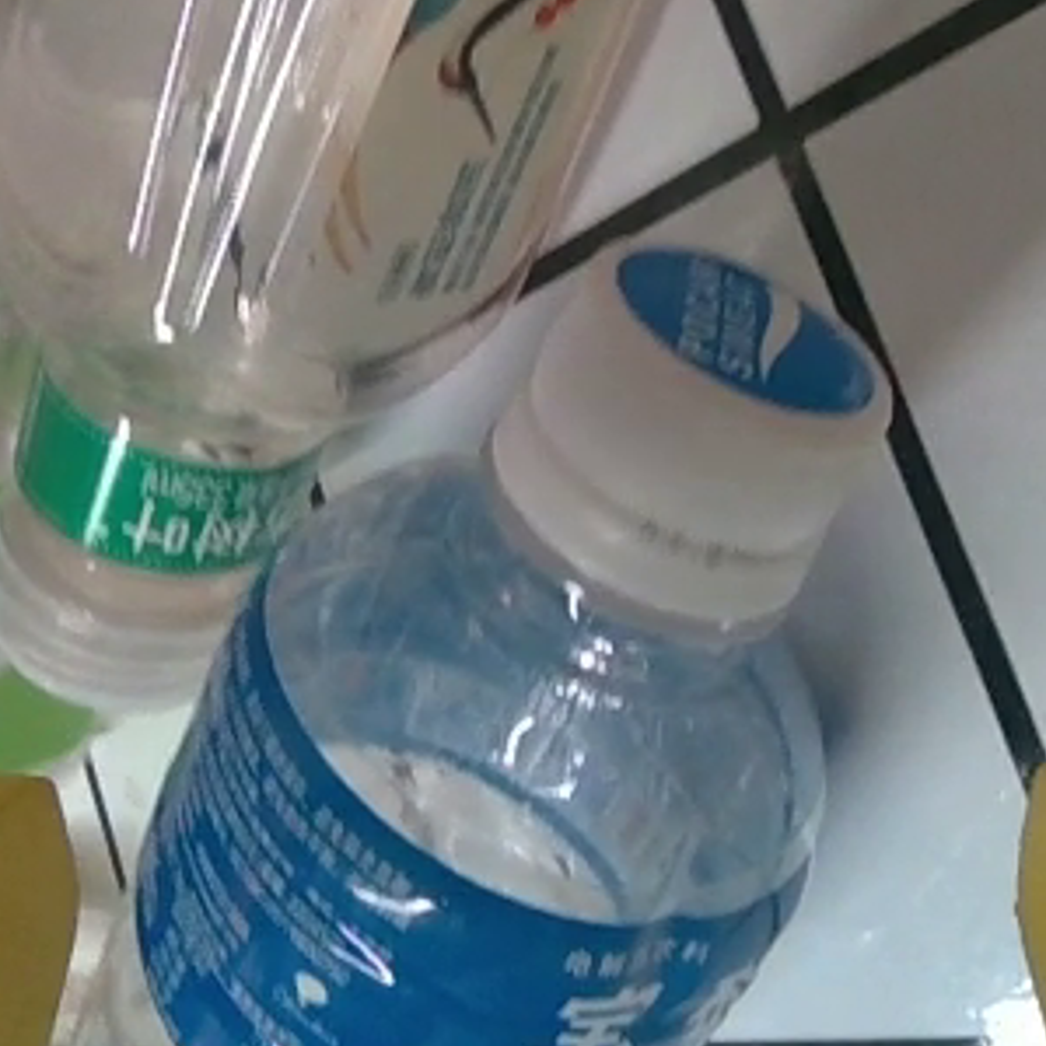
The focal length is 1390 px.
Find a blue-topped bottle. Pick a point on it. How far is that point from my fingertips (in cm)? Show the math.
Where the fingertips would meet: at (543, 839), depth ≈ 9.3 cm
Blue-topped bottle: at (481, 841), depth ≈ 11.5 cm
Forward = object depth - fingertip depth = 11.5 - 9.3 = 2.2 cm
Right of the fingertips ≈ -0.5 cm
Down from the fingertips ≈ 0.8 cm
Distance = √(forward² + right² + down²) = √(2.2² + (-0.5)² + 0.8²) = 2.4 cm
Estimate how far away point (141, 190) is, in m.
0.144
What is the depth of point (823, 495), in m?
0.118
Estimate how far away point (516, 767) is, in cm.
11.7
